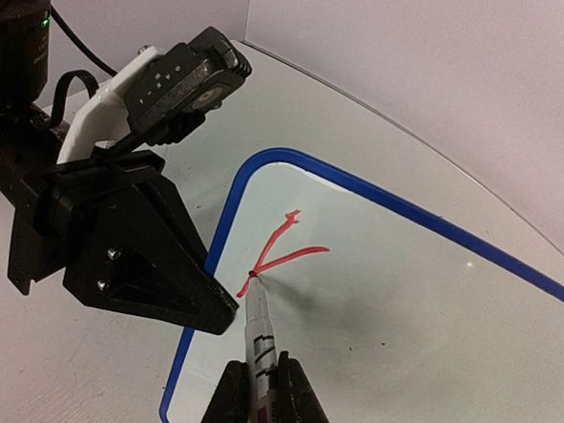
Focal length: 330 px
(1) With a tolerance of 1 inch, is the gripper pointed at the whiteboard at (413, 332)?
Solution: No
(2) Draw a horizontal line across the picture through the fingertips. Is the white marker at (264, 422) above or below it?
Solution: Below
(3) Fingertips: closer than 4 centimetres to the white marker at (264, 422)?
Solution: Yes
